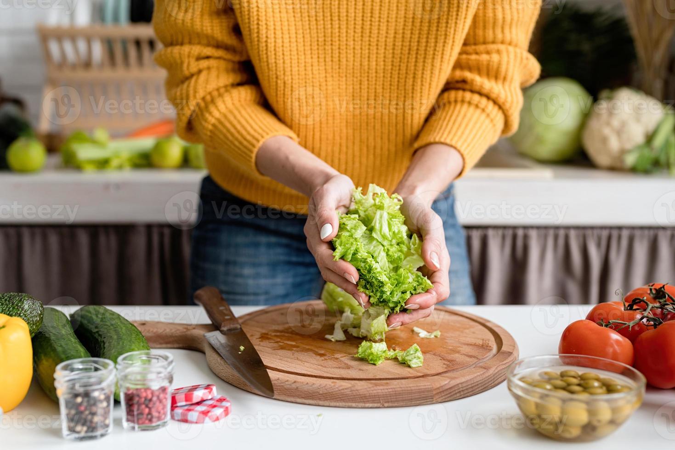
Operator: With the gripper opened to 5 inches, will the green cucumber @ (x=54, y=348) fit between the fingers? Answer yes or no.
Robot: yes
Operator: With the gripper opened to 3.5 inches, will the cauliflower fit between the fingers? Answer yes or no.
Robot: no
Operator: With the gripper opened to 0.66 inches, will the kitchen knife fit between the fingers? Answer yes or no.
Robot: no
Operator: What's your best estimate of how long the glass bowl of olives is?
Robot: about 5.1 inches
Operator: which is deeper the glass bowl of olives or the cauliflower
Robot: the cauliflower
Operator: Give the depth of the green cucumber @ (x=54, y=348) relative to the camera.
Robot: about 42.4 inches
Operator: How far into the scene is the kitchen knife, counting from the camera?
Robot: about 46.4 inches
